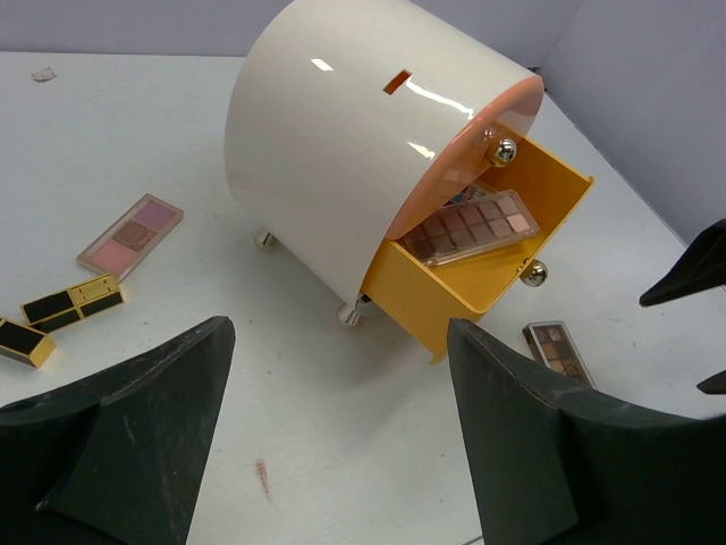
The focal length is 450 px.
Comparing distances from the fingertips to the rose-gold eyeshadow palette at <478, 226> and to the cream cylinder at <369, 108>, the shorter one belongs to the cream cylinder.
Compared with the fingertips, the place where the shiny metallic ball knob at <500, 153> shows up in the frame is higher.
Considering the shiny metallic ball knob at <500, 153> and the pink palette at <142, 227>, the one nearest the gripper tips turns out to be the shiny metallic ball knob.
